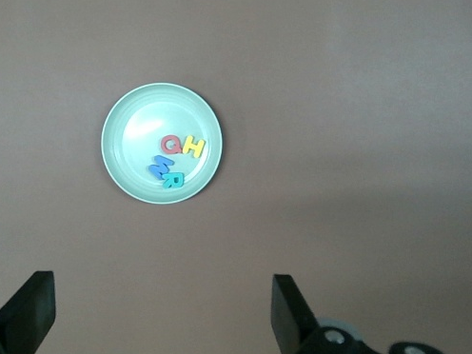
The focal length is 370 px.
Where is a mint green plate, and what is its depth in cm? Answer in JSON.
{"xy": [156, 110], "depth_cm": 62.6}
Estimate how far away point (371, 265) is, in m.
0.626
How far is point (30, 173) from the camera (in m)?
0.646
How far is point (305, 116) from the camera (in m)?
0.618
